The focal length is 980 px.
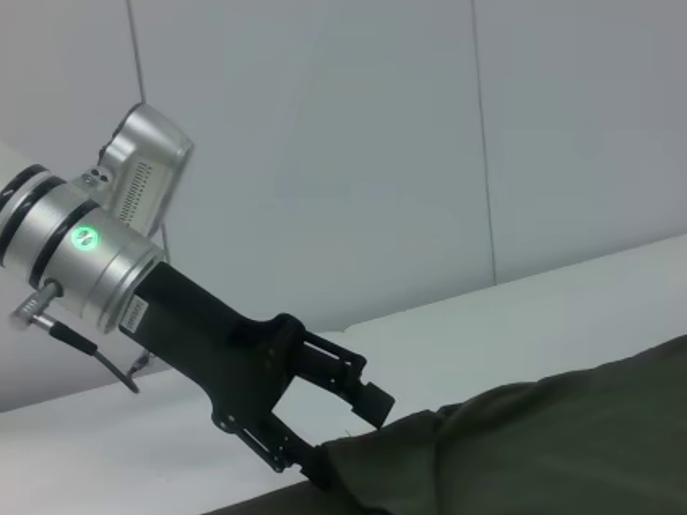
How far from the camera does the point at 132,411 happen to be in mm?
807

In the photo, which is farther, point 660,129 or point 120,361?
point 660,129

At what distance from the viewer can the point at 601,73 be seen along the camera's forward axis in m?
1.174

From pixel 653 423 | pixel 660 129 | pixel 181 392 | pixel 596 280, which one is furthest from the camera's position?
pixel 660 129

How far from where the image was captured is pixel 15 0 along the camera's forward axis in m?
0.849

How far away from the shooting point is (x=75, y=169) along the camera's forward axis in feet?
2.914

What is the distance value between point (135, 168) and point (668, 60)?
0.808m

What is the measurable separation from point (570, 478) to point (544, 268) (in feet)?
2.055

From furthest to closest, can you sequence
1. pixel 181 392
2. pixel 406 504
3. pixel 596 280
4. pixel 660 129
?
1. pixel 660 129
2. pixel 596 280
3. pixel 181 392
4. pixel 406 504

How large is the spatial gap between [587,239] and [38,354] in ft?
2.151

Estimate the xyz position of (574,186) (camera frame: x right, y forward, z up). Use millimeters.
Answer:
(274, 1173, 85)

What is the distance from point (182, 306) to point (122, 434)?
0.236 m

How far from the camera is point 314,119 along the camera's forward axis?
0.997m

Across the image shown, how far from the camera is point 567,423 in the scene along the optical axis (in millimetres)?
647

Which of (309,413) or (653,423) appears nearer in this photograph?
(653,423)

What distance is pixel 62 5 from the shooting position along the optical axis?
0.868 m

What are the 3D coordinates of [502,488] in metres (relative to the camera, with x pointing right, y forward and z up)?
(0.090, 0.557, -0.130)

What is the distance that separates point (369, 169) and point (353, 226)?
0.205ft

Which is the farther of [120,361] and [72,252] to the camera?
[120,361]

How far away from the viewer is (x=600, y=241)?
1203 mm

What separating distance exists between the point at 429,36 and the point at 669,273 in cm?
36.2

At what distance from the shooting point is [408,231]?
1.067m

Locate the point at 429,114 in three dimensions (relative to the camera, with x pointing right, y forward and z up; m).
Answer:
(0.093, 1.064, 0.155)
